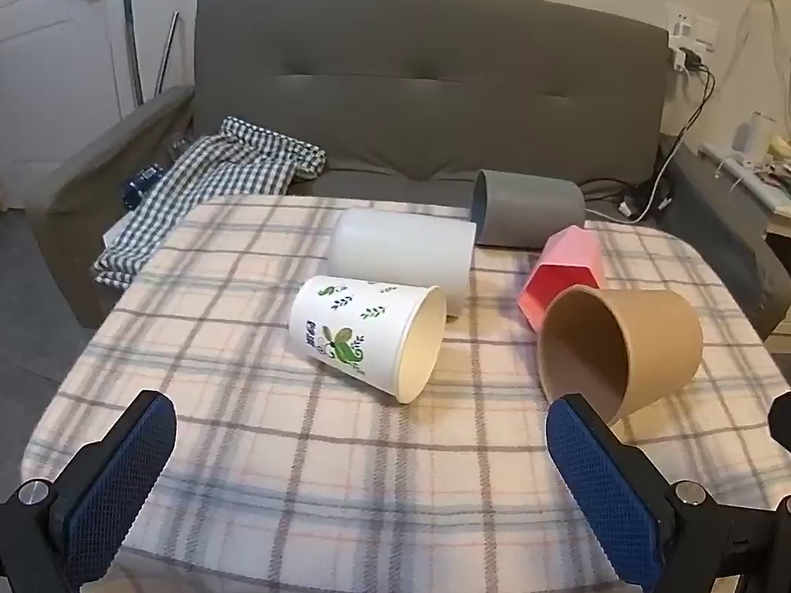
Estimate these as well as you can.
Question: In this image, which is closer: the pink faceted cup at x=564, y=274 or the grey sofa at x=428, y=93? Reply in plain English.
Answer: It looks like the pink faceted cup is nearer.

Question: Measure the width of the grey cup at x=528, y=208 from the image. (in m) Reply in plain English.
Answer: Close to 0.069 metres.

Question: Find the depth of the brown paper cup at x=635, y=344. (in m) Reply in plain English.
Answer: Estimated at 0.202 metres.

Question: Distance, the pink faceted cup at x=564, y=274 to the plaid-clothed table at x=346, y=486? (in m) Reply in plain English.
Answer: Just about 0.199 metres.

